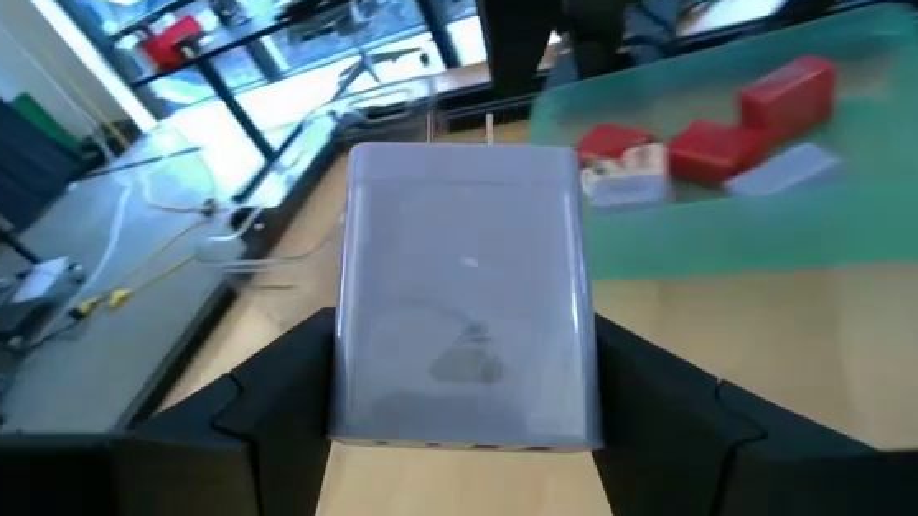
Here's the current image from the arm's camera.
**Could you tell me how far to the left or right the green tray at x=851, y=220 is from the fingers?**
Right 0.238 m

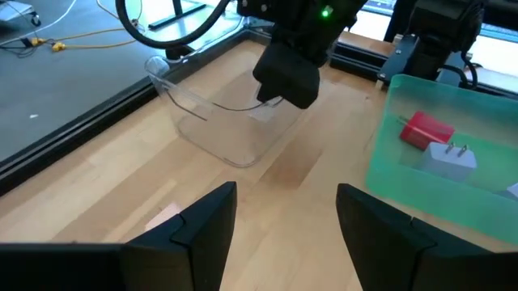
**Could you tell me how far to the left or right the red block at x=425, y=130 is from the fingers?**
Right 0.218 m

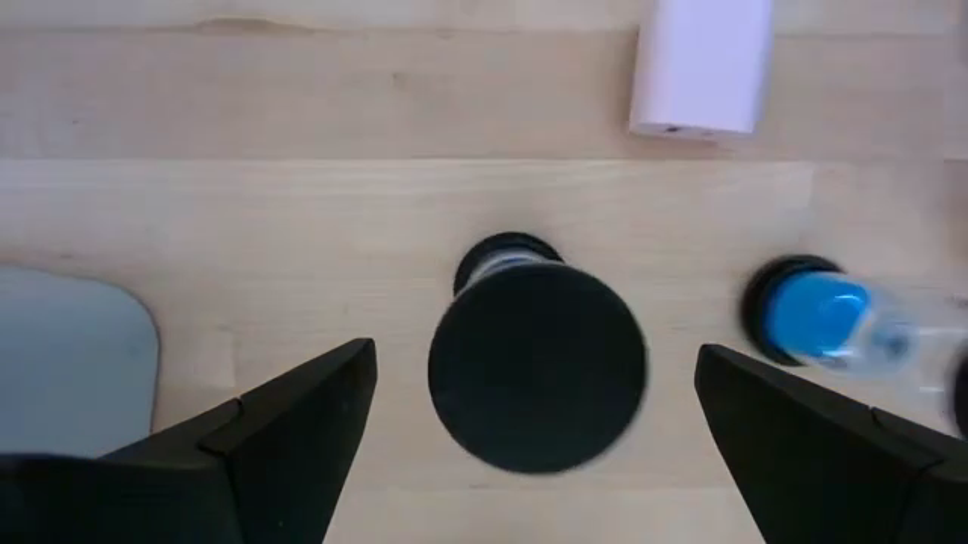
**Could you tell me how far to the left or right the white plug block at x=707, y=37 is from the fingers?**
Right 0.062 m

